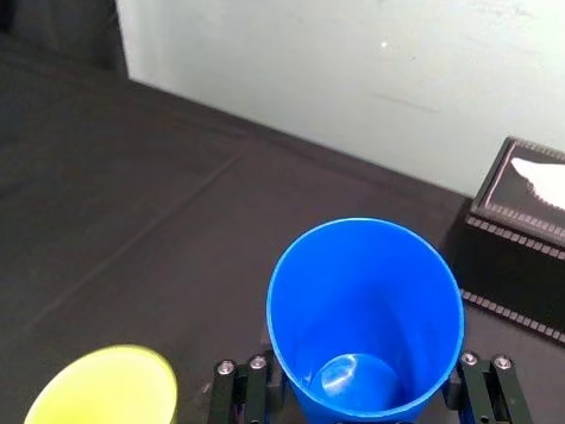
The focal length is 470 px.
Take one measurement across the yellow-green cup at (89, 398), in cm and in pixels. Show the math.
Physical span ≈ 6.3 cm
Edges: (36, 398), (177, 398)
Span in pixels = 177 − 36 = 141 px
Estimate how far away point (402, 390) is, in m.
0.187
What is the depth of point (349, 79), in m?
0.811
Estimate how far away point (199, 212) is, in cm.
45.4
